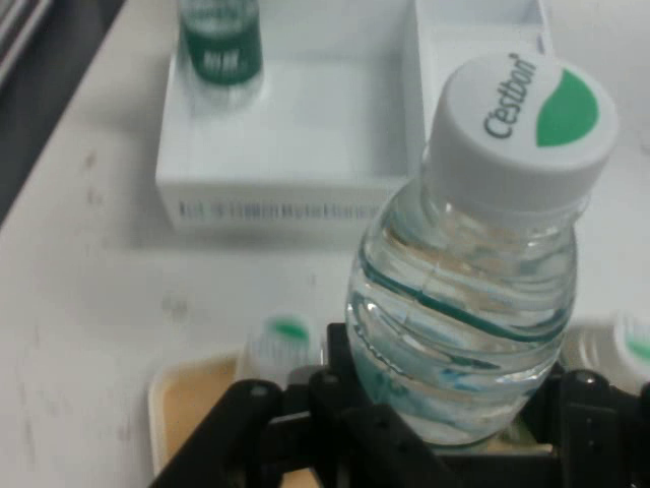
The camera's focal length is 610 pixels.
1. What is the depth value of pixel (42, 422), in inches? Number only.
15.9
2. I'd like the distance from the camera to pixel (8, 189). (Unit: inches) Number only.
20.0
3. Distance, pixel (172, 159) to pixel (42, 422), in inches? Number only.
7.8
4. Can you tell me which is farther away, pixel (249, 126) or pixel (172, 159)?
pixel (249, 126)
5. If I'm looking through this camera, how far away is pixel (217, 121), in inches? Number only.
20.8
6. How much larger is the depth of pixel (359, 35) than that of pixel (64, 287), in inches? Number only.
4.2
7. How distant is pixel (359, 35) from pixel (8, 189), in inches? Number only.
12.8
